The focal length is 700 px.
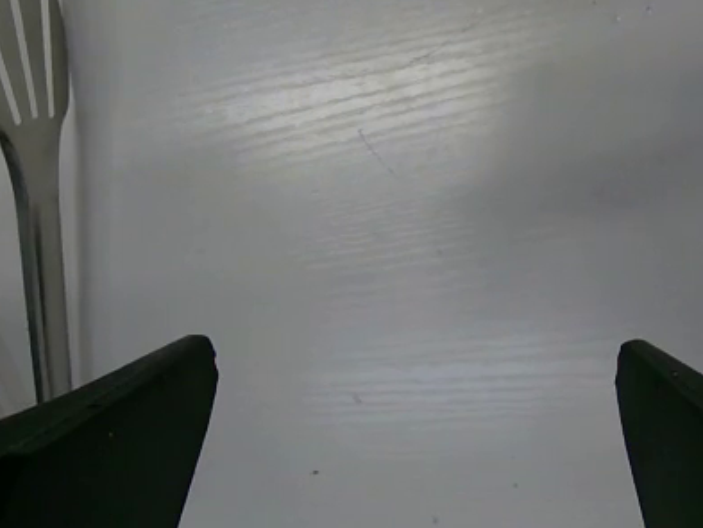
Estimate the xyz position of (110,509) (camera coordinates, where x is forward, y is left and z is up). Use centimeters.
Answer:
(11.2, 3.7, -3.7)

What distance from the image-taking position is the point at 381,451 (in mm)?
290

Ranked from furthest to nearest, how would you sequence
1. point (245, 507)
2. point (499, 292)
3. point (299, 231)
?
point (245, 507)
point (299, 231)
point (499, 292)

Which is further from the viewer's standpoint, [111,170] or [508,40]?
[111,170]

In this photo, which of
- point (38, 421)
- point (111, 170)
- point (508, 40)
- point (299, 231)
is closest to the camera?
point (38, 421)

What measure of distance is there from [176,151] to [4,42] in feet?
0.22

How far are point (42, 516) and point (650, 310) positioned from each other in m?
0.20

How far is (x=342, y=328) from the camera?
0.28 metres

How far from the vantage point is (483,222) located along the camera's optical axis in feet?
0.80

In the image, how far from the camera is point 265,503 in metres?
0.32

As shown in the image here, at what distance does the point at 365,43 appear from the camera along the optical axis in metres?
0.24

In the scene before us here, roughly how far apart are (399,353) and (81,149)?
153mm

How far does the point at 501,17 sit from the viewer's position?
0.728 feet

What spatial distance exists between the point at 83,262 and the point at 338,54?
14.9cm

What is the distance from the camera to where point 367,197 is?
0.26 m

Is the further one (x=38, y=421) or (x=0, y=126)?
(x=0, y=126)

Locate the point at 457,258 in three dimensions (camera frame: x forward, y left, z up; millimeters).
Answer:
(252, -38, 2)

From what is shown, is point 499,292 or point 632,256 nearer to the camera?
point 632,256

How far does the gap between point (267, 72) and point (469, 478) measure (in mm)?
175

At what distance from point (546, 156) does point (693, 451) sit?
5.84 inches

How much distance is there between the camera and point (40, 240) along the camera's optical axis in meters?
0.30

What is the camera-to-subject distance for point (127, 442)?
11.8 centimetres

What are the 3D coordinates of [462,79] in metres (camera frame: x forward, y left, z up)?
(0.232, -0.037, 0.062)
